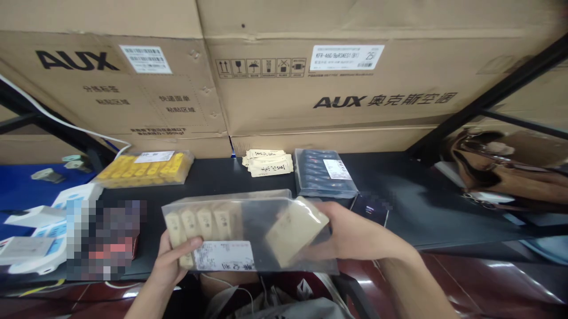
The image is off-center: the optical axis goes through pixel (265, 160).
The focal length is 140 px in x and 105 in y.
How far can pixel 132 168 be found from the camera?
0.41 m

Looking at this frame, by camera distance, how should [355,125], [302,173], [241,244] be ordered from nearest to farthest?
[241,244] < [302,173] < [355,125]

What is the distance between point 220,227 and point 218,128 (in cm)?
33.2

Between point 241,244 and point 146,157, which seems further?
point 146,157

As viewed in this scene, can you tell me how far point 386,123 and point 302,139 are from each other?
266mm

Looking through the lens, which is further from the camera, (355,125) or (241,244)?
(355,125)

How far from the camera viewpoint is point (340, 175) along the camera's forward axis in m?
0.40

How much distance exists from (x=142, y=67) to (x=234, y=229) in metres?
0.44

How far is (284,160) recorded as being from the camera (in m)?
0.45

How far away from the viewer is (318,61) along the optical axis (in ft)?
0.94

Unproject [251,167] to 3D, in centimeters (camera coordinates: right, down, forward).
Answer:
(-4.5, 3.1, 44.6)

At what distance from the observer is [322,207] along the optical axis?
0.19m

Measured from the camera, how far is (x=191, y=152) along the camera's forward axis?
0.49m

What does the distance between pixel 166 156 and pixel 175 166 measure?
0.232ft

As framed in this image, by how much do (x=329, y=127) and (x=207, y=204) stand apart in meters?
0.43

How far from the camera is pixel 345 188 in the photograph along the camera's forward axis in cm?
36.6

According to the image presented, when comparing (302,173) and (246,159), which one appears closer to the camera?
(302,173)

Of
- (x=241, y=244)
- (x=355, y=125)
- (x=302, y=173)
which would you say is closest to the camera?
(x=241, y=244)

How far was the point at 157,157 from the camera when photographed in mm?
447

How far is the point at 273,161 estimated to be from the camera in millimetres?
444

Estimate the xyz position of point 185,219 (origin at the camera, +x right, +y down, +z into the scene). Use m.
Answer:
(-0.132, 0.130, 0.230)

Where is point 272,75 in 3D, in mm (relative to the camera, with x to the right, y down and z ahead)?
(14, -241, 298)

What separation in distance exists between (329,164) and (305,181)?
119 millimetres
